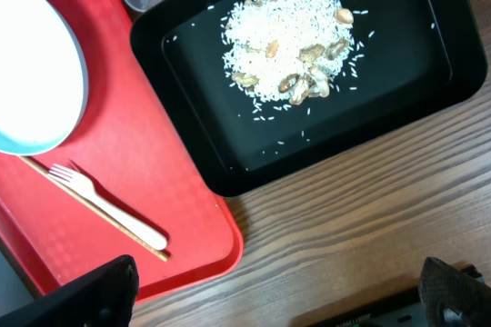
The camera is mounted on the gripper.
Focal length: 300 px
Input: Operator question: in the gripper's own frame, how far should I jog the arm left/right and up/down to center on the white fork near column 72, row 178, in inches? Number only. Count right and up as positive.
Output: [-9.7, -3.6]
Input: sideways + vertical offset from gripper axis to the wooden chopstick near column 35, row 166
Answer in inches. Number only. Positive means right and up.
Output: [-11.3, -3.0]
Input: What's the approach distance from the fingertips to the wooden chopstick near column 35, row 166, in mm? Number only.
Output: 238
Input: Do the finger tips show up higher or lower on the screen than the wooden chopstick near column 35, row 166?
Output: lower
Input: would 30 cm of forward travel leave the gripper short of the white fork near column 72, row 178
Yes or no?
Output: no
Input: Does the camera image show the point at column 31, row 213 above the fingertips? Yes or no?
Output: yes
